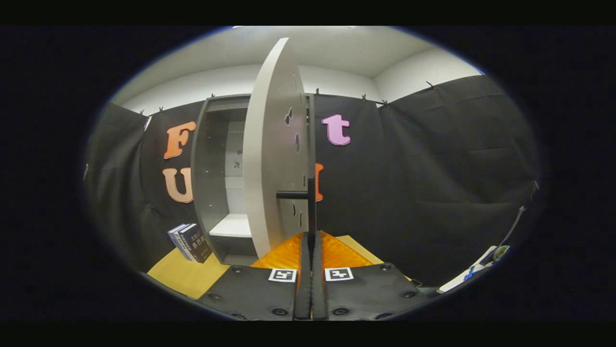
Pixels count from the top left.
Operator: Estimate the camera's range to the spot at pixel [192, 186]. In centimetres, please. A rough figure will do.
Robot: 37 centimeters
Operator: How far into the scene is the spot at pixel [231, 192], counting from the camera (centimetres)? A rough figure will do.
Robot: 71 centimeters
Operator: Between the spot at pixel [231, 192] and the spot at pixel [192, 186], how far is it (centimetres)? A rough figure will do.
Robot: 35 centimeters
